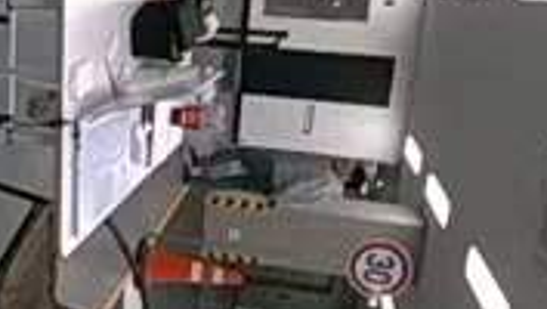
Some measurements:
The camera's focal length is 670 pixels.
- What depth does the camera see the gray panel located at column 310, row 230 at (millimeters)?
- about 8512 mm
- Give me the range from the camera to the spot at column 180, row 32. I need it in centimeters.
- about 156.9 cm
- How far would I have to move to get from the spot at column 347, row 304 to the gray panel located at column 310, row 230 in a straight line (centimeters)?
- about 281.7 cm
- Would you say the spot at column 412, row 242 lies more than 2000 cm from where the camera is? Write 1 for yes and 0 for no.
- 0
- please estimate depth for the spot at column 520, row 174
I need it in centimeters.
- about 540.0 cm
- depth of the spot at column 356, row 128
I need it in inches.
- about 404.4 in
